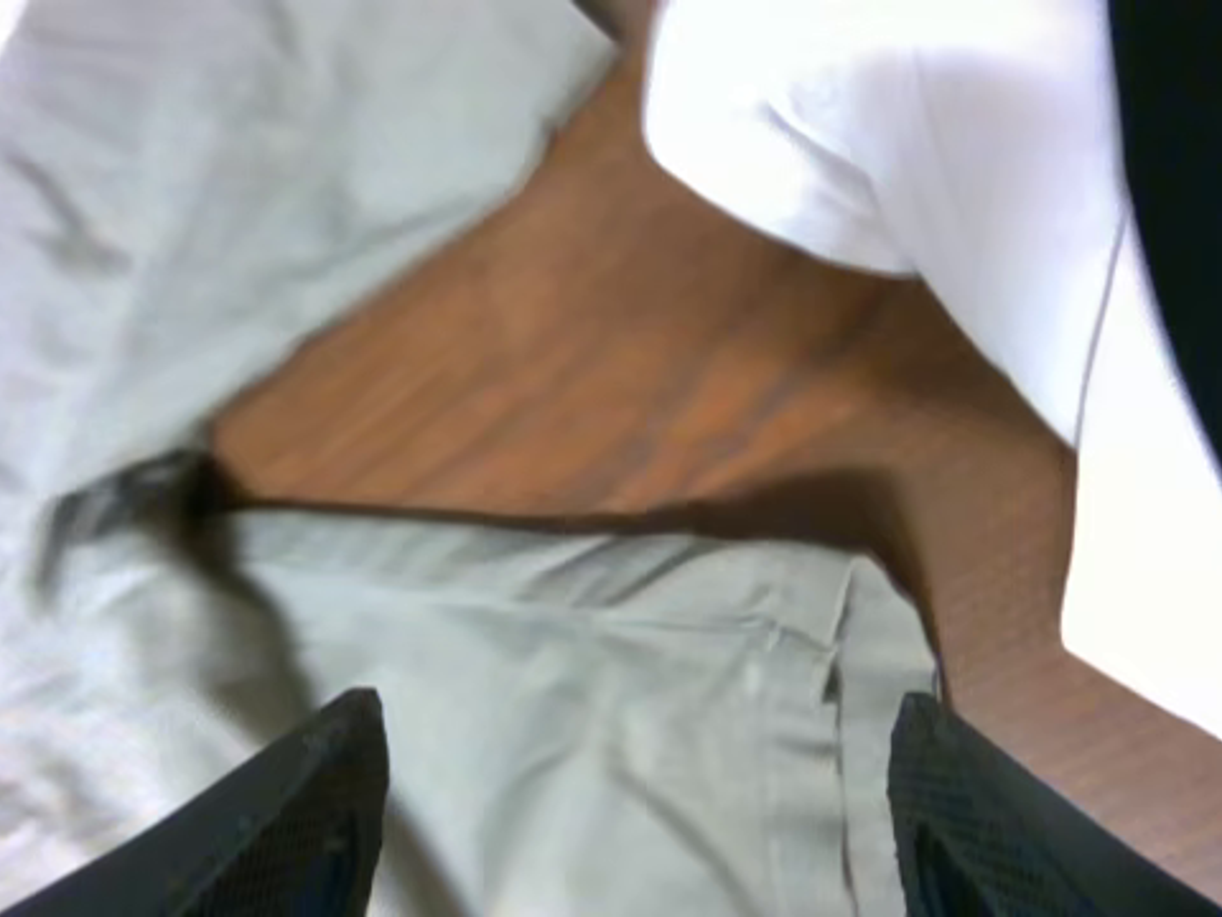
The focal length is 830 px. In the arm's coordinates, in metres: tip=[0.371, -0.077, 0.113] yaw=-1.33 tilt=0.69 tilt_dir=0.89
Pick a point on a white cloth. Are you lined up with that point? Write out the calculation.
White cloth: pixel (892, 126)
Spot straight below the gripper: (859, 645)
Offset right in the picture ≈ 0.014 m
Offset up in the picture ≈ 0.118 m
Picture right, in the arm's axes = (cos(yaw), sin(yaw)) = (cos(-1.33), sin(-1.33)) = (0.238, -0.971)
Picture up, in the arm's axes = (-sin(yaw), cos(yaw)) = (0.971, 0.238)
Move = offset right · picture right + offset up · picture up = 0.014 · (0.238, -0.971) + 0.118 · (0.971, 0.238) = (0.118, 0.014) m
Goal = tip + move = (0.371, -0.077) + (0.118, 0.014) = (0.489, -0.063) m
Length of the move = √(0.118² + 0.014²) = 0.119 m
Lined up (within 0.02 m)? 0.119 ≥ 0.02, so no
